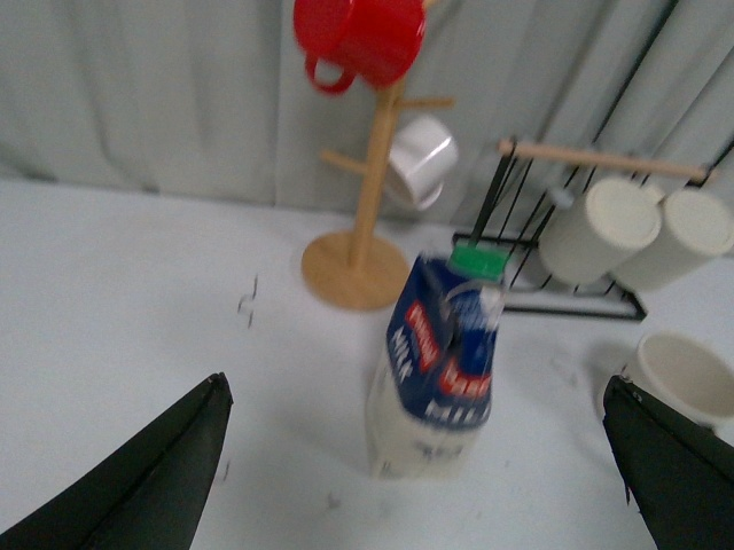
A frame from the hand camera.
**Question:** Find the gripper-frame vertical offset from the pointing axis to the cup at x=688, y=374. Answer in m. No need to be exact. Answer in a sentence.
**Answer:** Go 0.22 meters down.

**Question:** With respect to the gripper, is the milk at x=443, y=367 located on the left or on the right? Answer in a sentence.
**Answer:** I'd say right.

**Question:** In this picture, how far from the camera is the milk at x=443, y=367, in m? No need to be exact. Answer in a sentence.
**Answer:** I'd say 0.26 meters.

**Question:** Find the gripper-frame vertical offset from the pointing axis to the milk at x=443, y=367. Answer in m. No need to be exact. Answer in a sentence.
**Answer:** It's 0.10 meters down in the gripper's frame.

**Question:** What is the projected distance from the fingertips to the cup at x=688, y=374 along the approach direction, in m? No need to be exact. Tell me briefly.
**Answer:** Approx. 0.25 meters.

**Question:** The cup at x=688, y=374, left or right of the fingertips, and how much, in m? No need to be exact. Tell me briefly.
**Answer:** Estimate: 0.29 meters to the right.

